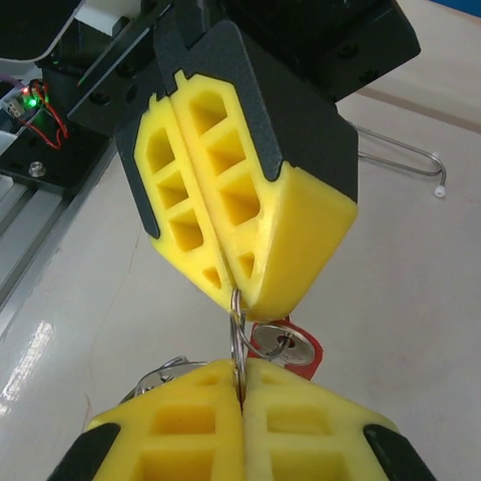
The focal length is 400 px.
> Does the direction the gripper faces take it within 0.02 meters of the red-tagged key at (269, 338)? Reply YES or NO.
YES
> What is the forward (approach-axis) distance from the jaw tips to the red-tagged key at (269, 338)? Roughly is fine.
0.02 meters
